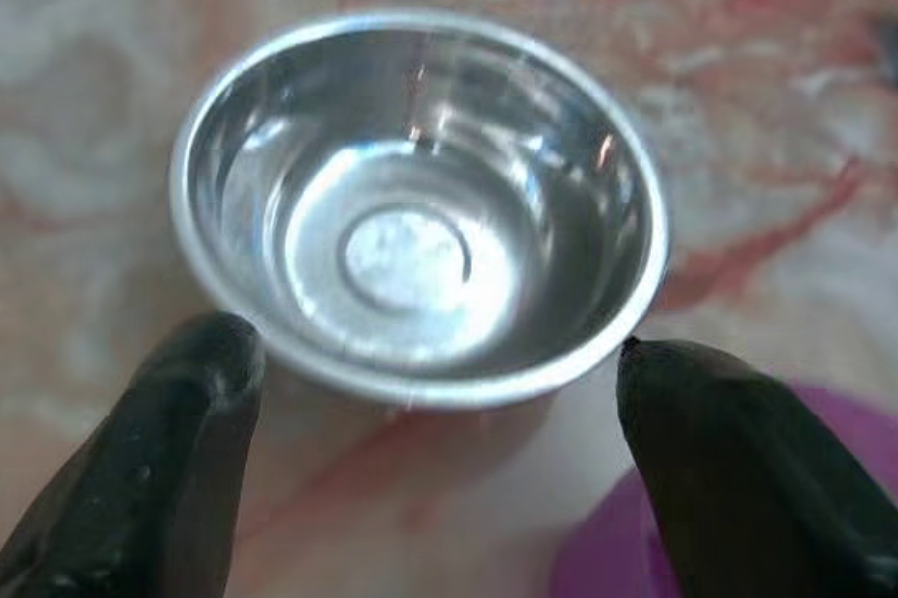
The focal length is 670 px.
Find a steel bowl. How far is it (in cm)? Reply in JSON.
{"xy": [410, 190], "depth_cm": 25.4}
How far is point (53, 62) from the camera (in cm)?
28.6
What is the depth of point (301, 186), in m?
0.24
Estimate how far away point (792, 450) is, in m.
0.07
